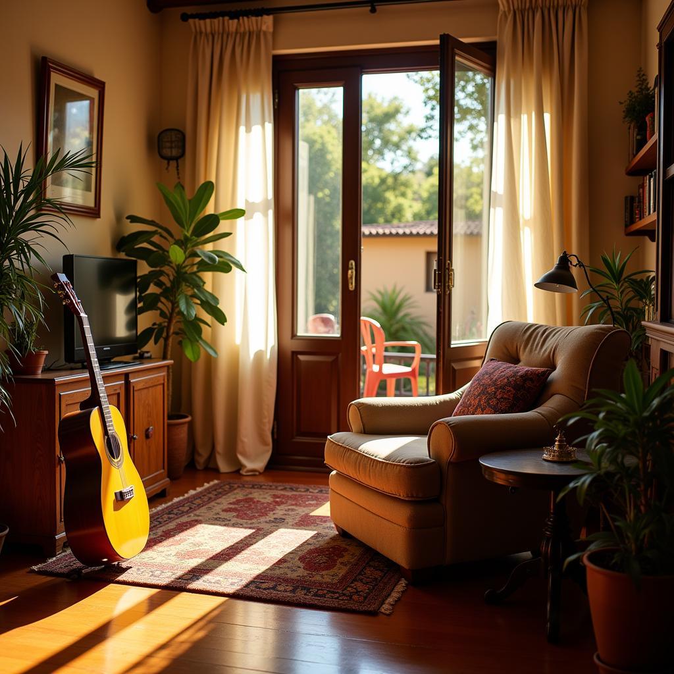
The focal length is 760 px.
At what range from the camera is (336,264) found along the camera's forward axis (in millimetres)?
4941

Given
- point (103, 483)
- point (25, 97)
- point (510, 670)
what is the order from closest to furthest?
point (510, 670) → point (103, 483) → point (25, 97)

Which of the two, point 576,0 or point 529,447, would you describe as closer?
point 529,447

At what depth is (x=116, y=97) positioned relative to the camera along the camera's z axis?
179 inches

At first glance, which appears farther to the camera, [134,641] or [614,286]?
[614,286]

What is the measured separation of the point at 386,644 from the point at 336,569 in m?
0.68

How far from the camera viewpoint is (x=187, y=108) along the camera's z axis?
499 cm

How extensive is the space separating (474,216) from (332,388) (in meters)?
1.41

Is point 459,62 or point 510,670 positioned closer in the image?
point 510,670

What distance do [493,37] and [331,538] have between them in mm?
3089

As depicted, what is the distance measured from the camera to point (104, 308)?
13.0ft

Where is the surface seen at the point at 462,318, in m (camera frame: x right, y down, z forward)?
(0.75, -0.11, 4.55)

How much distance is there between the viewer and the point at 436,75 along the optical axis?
35.3ft

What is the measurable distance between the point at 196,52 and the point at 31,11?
1376mm

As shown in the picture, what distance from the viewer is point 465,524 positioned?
9.66ft

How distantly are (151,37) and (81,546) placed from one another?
347cm

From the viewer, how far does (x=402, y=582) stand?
9.67 ft

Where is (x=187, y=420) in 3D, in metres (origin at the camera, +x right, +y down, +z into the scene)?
(-0.91, 0.51, 4.66)

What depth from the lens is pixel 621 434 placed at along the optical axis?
6.67ft

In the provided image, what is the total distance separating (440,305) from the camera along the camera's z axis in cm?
434

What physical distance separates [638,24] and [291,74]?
6.95 ft

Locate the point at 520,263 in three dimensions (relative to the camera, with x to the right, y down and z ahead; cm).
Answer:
(108, -43, 448)

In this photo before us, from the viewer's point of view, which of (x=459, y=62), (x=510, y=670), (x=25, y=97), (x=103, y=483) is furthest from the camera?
(x=459, y=62)
